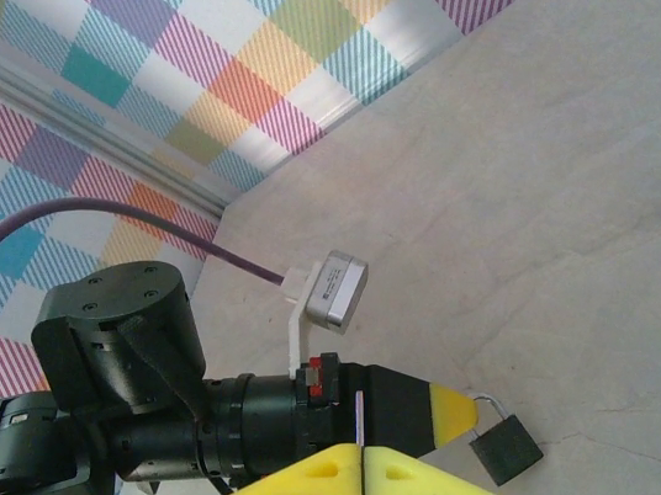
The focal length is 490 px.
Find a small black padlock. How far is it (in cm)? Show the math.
Pixel: (506, 451)
Opposite edges: (483, 466), (528, 434)
Size in the image = sqrt((528 - 483)^2 + (466 - 434)^2) = 55 px
Actual size ≈ 3.3 cm
Distance from the camera = focal length * actual size / size in the image = 490 * 3.3 / 55 = 29.4 cm
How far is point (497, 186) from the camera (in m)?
0.405
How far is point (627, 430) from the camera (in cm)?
25.1
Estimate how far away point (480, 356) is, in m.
0.342
